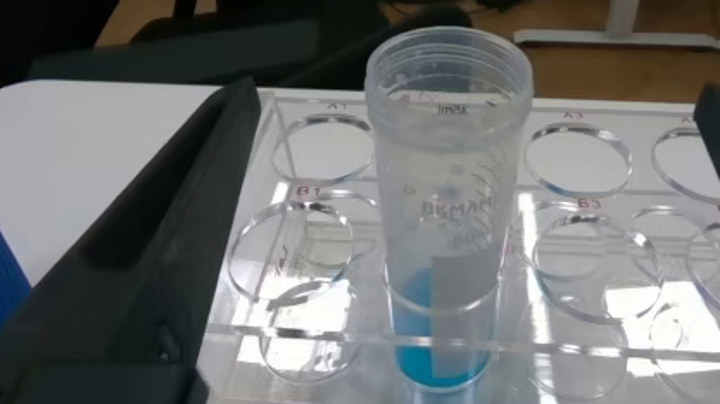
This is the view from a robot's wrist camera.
Measured from the camera, the emptied test tube is 108 millimeters away.
The width of the emptied test tube is 26 millimeters.
